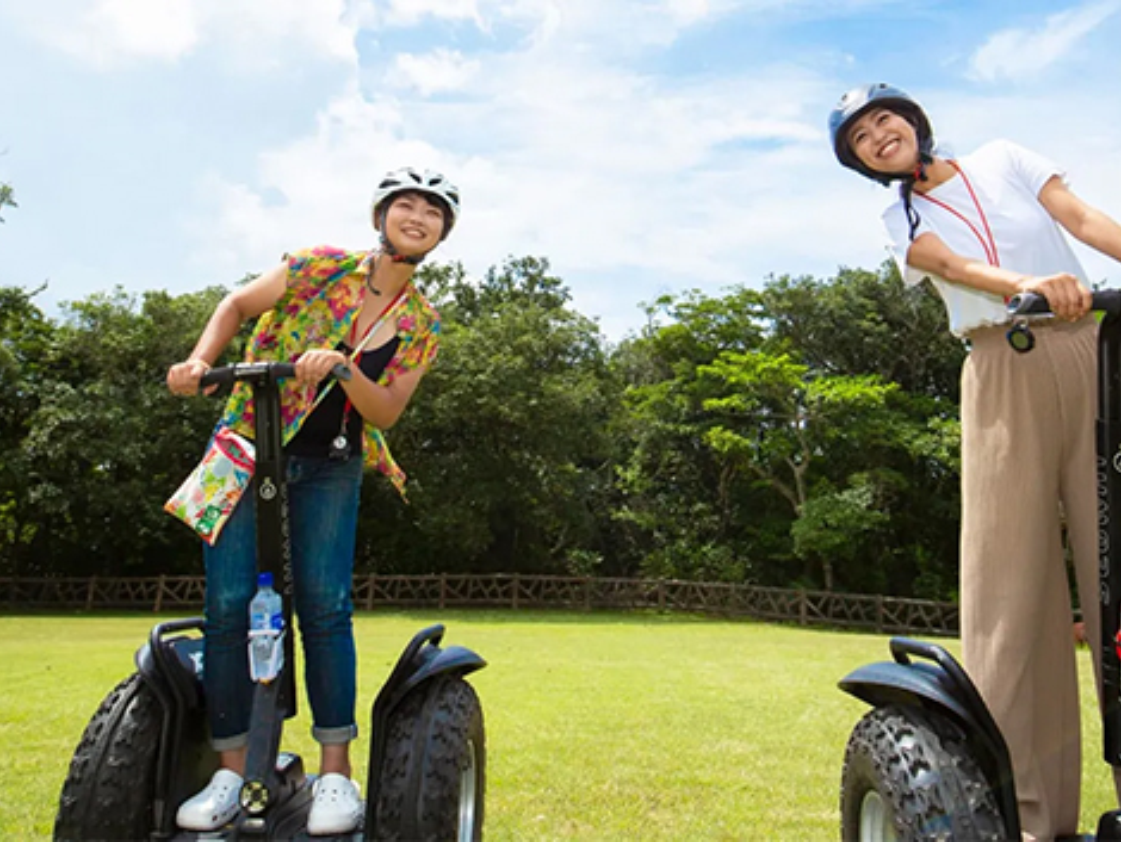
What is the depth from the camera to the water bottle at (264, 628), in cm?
260.9
